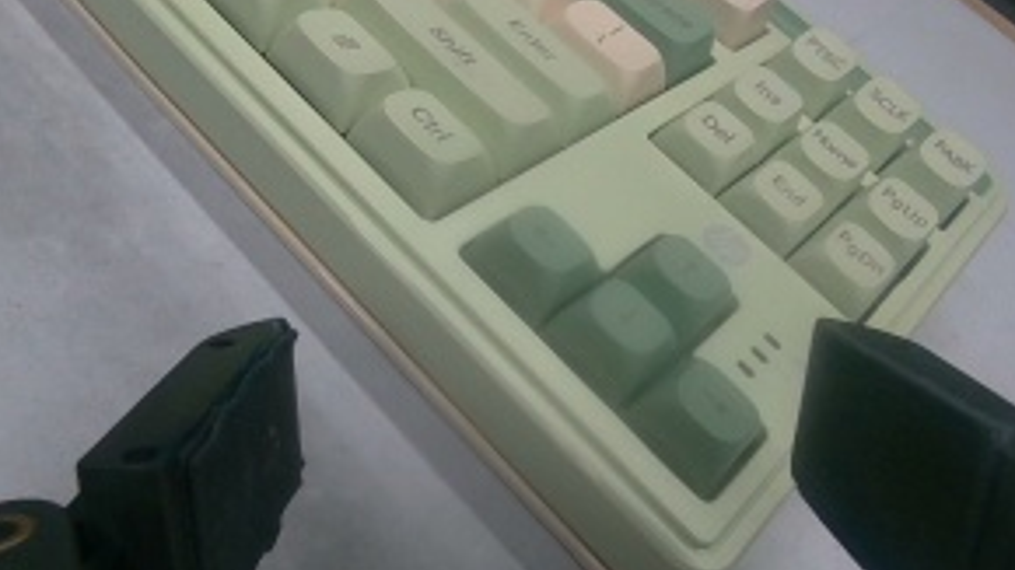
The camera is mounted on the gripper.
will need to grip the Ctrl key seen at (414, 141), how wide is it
I'd estimate 0.022 m.

